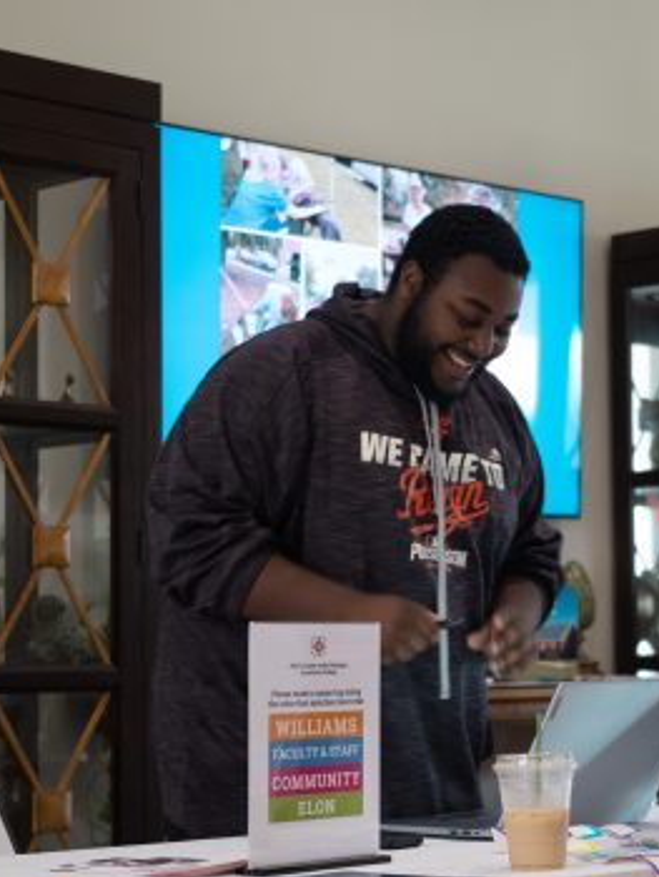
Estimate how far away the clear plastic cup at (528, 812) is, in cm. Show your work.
Opposite edges: (533, 753), (533, 871)
Actual size ≈ 11.1 cm
Size in the image = 871 − 753 = 118 px
Focal length ≈ 2030 px
Depth = focal length × actual size / size in the image = 2030 × 11.1 / 118 = 191.0 cm
